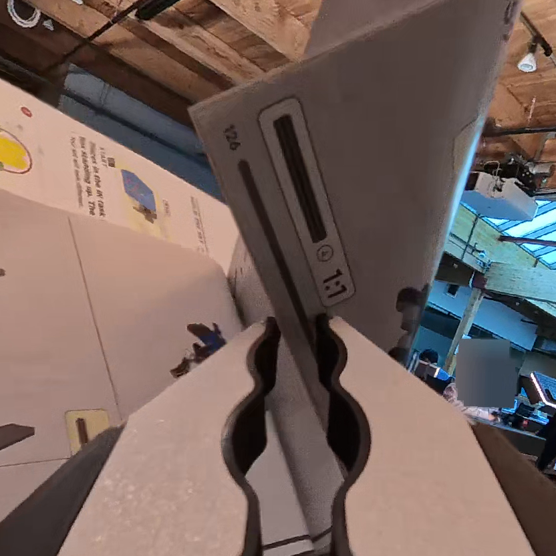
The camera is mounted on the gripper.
Prompt: Need depth of the point at (361, 218) from the camera. Measure in centimetres.
Response: 13.6cm

Prompt: Need depth of the point at (404, 67) from the camera. Measure in centimetres.
Response: 12.9cm

Prompt: Need depth of the point at (54, 154) from the camera. Measure in centimetres.
Response: 33.8cm

Prompt: Need depth of the point at (113, 268) from the camera. Measure in centimetres.
Response: 28.1cm

Prompt: Measure how far the point at (54, 154) and the point at (404, 67) are from each other. Measure in centimetres.
Response: 26.2cm

Prompt: how far is the point at (361, 218) from the point at (113, 268) in real life
Measure in centimetres.
Response: 17.8cm

